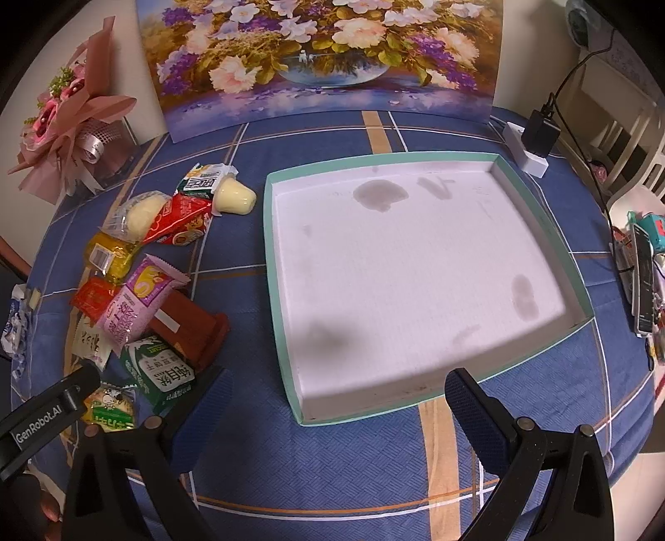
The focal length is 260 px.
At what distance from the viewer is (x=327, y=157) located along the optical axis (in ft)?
0.940

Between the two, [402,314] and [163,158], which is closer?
[402,314]

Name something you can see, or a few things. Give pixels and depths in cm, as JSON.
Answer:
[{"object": "mint-rimmed tray", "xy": [272, 266], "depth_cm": 19.6}]

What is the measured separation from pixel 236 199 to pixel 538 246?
1.099 feet

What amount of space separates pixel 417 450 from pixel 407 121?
42.3cm

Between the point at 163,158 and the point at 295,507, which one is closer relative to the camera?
the point at 295,507

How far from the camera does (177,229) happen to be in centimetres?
20.1

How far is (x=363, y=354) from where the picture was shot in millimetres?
189

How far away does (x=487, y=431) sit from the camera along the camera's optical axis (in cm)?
6.5

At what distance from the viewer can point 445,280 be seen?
0.210 meters

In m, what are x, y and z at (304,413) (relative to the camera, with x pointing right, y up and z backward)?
(-0.023, -0.087, -0.170)

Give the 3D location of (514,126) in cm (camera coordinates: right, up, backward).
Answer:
(30.9, 28.9, -29.2)

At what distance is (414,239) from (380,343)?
4.10 inches

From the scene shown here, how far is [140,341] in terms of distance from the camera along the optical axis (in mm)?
170

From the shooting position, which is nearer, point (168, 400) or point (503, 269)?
point (168, 400)

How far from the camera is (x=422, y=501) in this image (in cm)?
13.8

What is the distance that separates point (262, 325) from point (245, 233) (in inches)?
3.98

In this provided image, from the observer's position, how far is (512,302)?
0.198 m
